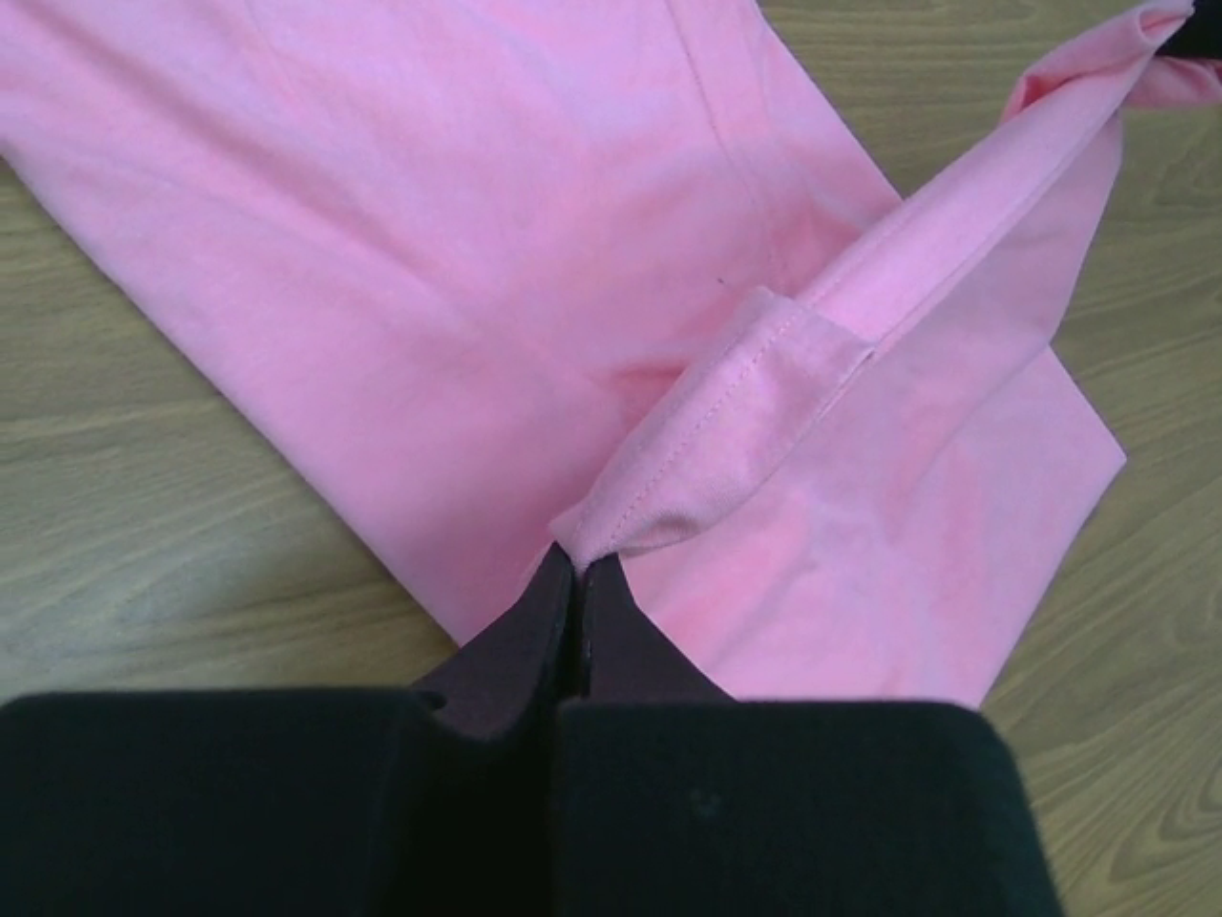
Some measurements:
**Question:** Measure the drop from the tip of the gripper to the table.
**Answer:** 0.076 m

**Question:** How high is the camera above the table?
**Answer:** 0.216 m

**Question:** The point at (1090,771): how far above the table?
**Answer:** 0.000 m

